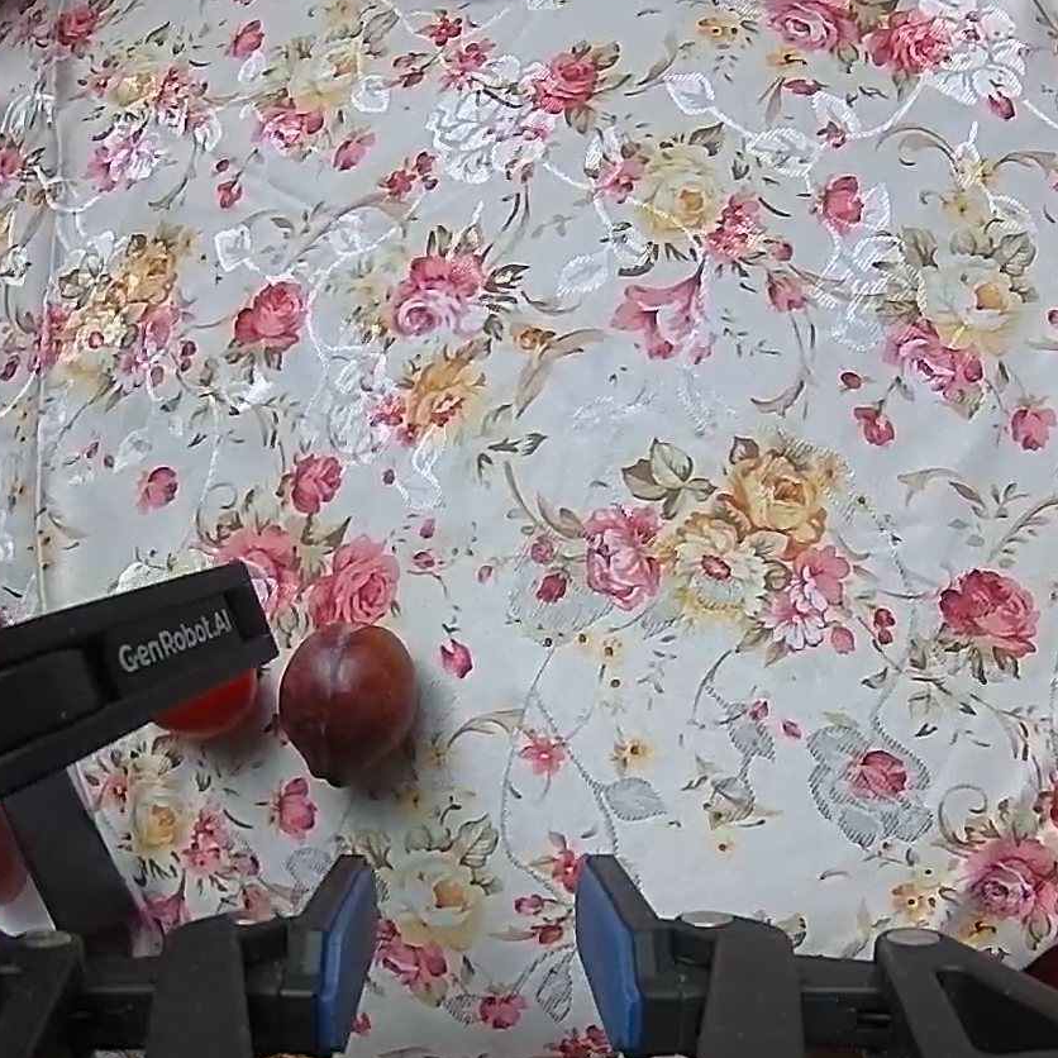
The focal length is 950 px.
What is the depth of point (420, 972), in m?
0.249
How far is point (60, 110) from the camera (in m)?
0.282
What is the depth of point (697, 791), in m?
0.232
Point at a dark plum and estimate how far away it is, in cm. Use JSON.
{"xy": [348, 705], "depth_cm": 22.5}
